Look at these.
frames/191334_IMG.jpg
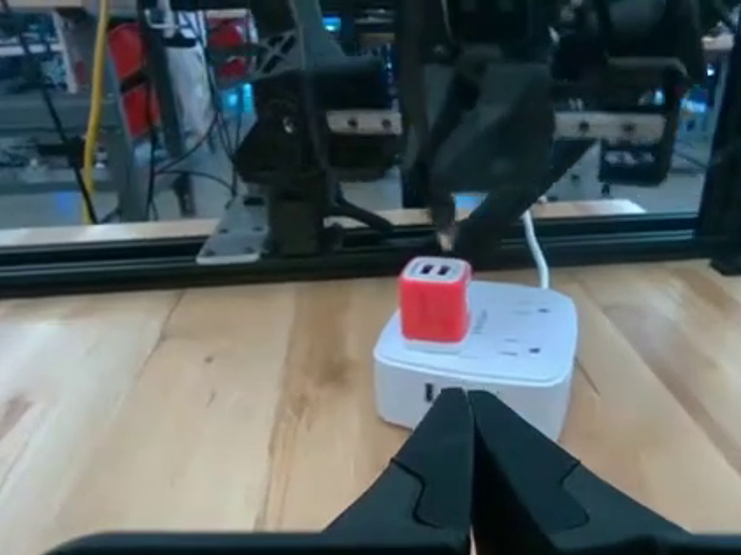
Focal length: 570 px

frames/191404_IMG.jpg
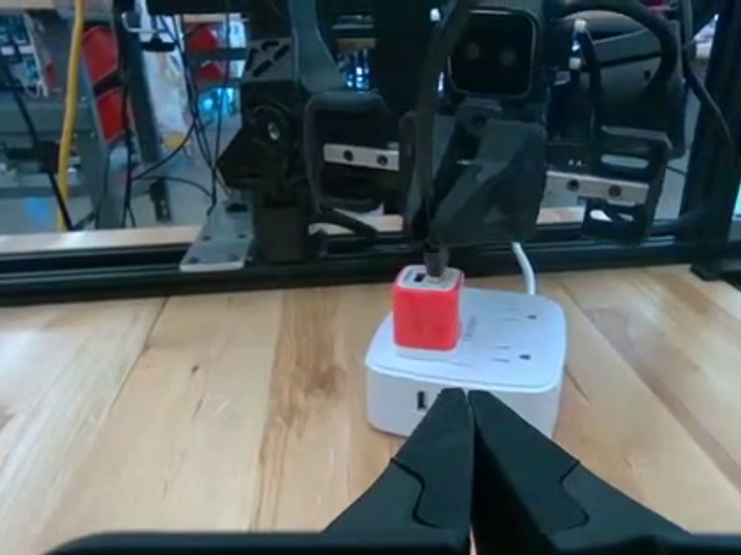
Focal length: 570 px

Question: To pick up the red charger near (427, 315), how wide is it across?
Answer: Looks like 3.3 centimeters.

